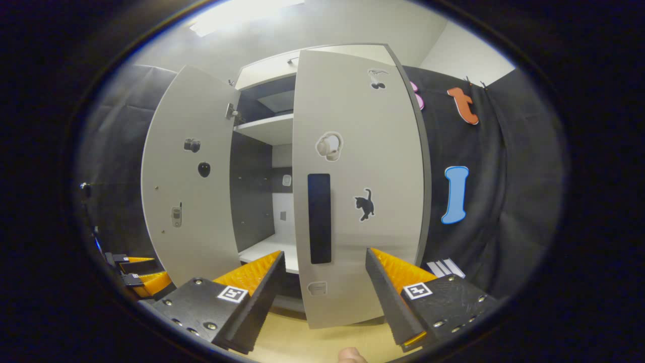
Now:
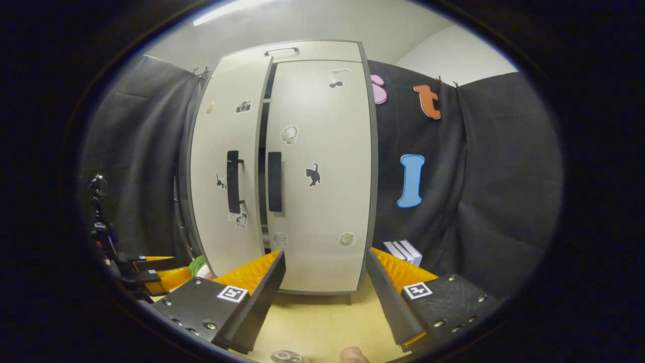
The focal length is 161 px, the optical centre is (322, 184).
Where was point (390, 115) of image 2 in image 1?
[430, 124]
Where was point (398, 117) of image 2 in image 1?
[438, 125]
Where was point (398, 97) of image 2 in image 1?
[435, 103]
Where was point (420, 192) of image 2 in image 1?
[464, 206]
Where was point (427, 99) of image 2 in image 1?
[462, 103]
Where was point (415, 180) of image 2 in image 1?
[459, 194]
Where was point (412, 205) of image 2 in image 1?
[456, 220]
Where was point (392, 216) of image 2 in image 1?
[435, 233]
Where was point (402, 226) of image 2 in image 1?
[445, 243]
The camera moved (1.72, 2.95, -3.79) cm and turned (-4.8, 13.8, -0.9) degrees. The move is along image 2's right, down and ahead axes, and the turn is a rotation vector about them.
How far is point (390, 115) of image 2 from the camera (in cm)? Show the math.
Match in image 1: (430, 124)
Lens distortion: too large to triangulate
Estimated depth ≈ 70.1 cm
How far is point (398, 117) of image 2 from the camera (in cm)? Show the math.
Match in image 1: (438, 125)
Lens distortion: too large to triangulate
Estimated depth ≈ 70.0 cm
